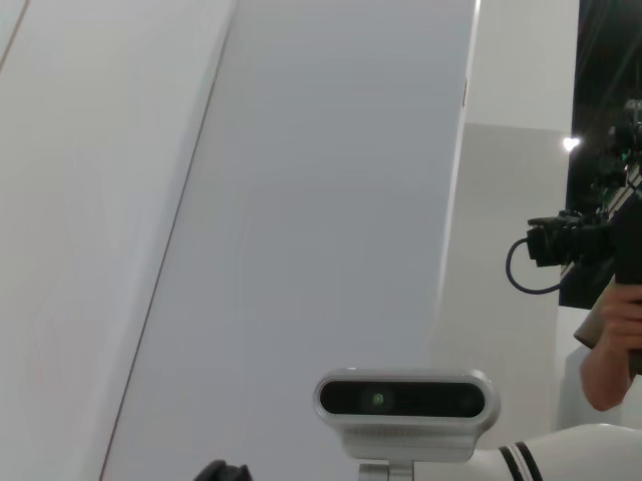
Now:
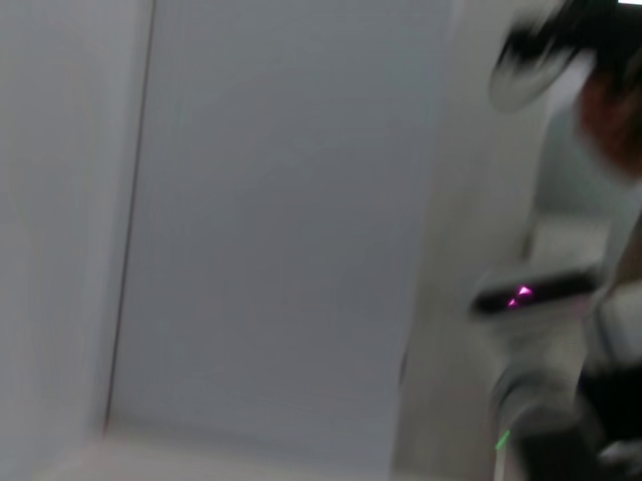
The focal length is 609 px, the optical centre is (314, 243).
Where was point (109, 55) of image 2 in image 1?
[125, 260]
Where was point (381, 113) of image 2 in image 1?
[373, 328]
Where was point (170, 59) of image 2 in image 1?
[181, 270]
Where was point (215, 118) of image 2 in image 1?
[214, 324]
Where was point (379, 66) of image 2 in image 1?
[372, 285]
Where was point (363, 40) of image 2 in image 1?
[358, 262]
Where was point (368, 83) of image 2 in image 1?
[361, 300]
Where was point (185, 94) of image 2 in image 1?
[190, 301]
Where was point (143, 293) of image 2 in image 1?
out of view
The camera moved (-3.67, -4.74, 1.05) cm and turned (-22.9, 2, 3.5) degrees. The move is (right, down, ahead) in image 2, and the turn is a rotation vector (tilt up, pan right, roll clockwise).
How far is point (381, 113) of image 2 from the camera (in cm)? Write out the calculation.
Match in image 1: (373, 328)
Lens distortion: small
With the camera's turn undone = (373, 328) rotated by (22.9, -2, -3.5) degrees = (350, 77)
Shift in y = 77 - 113 = -36 px
Pixels from centre = 77 - 243 = -166 px
Depth = (focal length × move down - pixels from centre × move ahead) / shift = (609 × (-4.74) - (-166) × 1.05) / (-36) = (-2886.66 - (-174.3)) / (-36) = -2712.36 / (-36) = 75.3 cm
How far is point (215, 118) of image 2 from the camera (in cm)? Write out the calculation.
Match in image 1: (214, 324)
Lens distortion: small
With the camera's turn undone = (214, 324) rotated by (22.9, -2, -3.5) degrees = (187, 83)
Shift in y = 83 - 118 = -35 px
Pixels from centre = 83 - 243 = -160 px
Depth = (focal length × move down - pixels from centre × move ahead) / shift = (609 × (-4.74) - (-160) × 1.05) / (-35) = (-2886.66 - (-168)) / (-35) = -2718.66 / (-35) = 77.7 cm
